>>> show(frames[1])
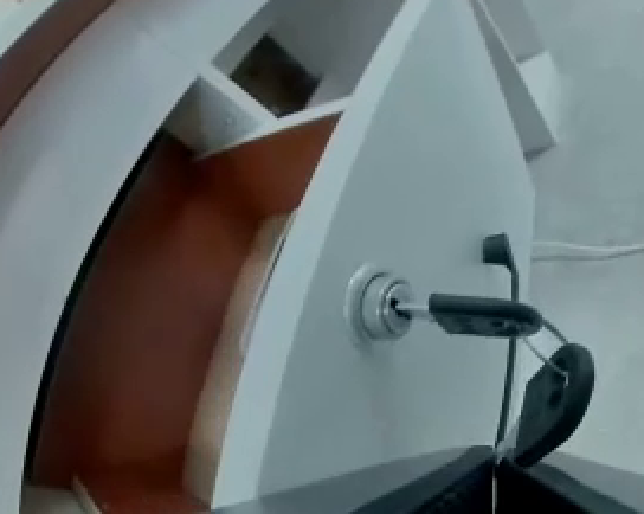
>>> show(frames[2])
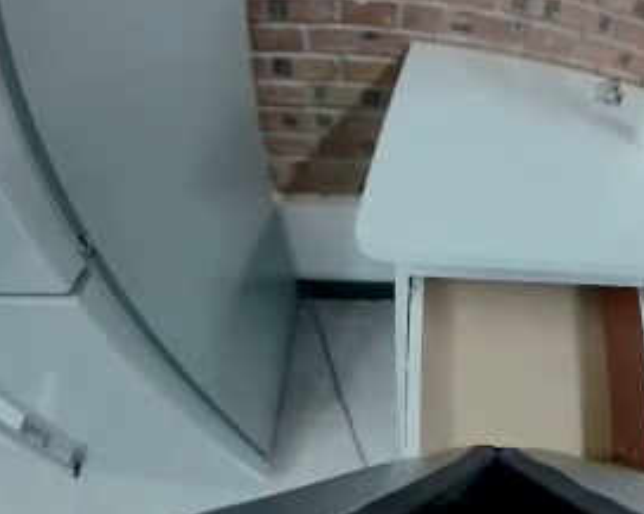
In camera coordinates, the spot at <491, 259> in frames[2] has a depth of 22.5cm.
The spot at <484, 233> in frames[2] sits 23.9cm from the camera.
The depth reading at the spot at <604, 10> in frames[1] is 83.0cm.
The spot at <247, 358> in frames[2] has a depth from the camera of 75.5cm.
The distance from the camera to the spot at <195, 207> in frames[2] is 57.1cm.
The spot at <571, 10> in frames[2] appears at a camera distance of 51.0cm.
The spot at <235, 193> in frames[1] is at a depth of 36.1cm.
